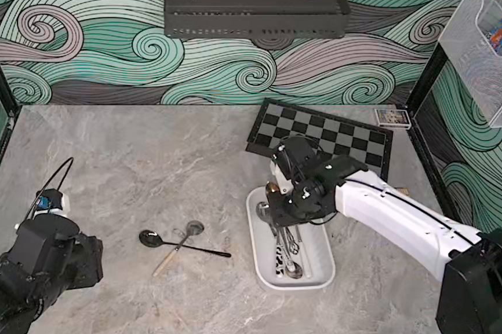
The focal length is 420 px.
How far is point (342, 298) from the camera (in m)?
0.881
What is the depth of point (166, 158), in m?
1.124
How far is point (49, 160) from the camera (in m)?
1.119
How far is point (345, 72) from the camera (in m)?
1.196
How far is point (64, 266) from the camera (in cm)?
52.6
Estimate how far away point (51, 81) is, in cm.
120.9
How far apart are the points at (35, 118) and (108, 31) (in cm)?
34.3
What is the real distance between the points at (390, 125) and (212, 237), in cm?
61.0
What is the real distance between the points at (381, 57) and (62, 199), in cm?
95.0
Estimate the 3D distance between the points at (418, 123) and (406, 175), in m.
0.263
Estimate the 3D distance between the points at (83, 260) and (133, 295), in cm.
32.2
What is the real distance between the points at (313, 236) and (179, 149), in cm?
40.9
